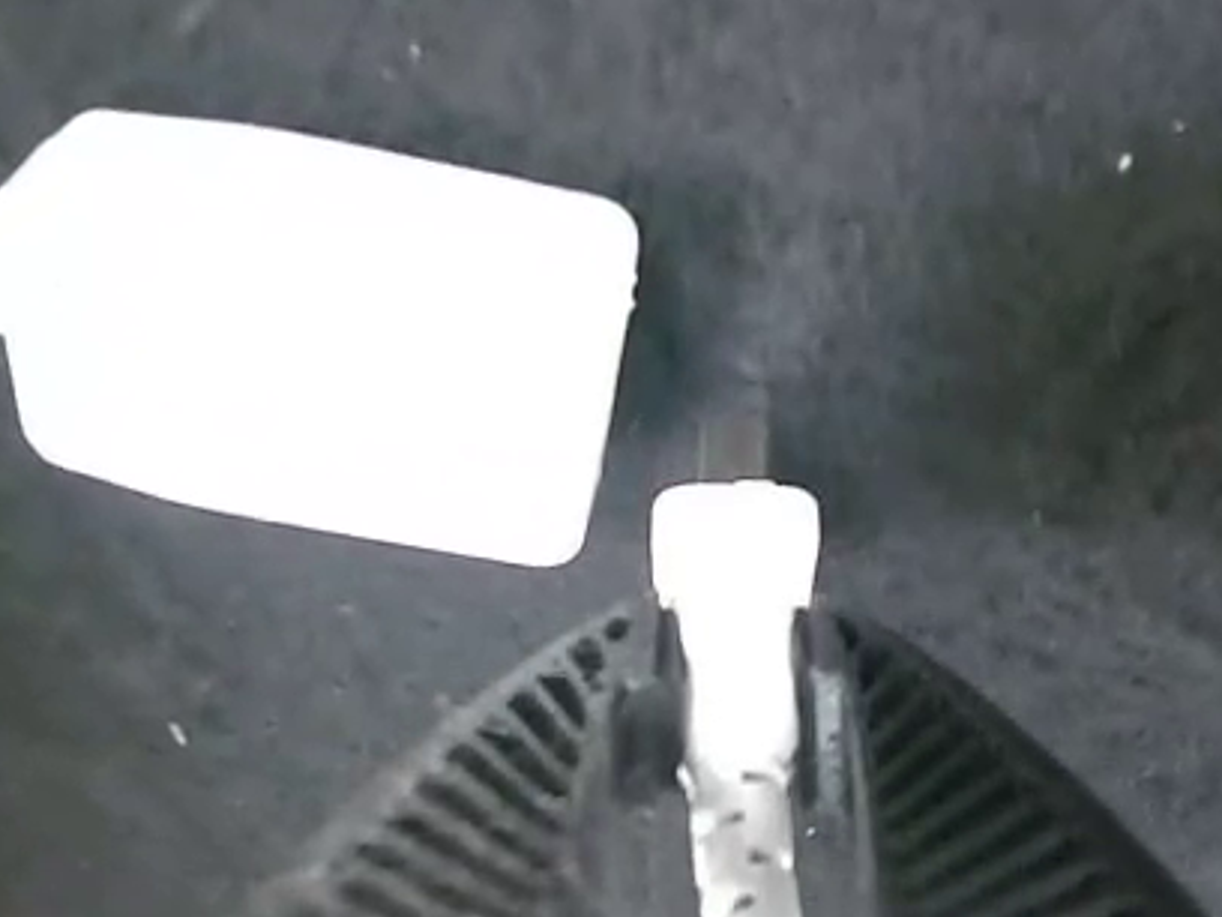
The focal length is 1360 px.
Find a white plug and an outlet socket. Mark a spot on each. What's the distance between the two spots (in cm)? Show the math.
White plug: pixel (735, 558), depth ≈ 12.2 cm
Outlet socket: pixel (295, 340), depth ≈ 10.9 cm
Offset in the image plane ≈ 3.9 cm
Depth offset = 12.2 − 10.9 = 1.3 cm
Distance = √(offset in the image plane² + depth offset²) = √(3.9² + 1.3²) = 4.1 cm
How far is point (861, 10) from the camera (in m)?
0.106
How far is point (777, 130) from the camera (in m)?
0.113
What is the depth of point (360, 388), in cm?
11.0
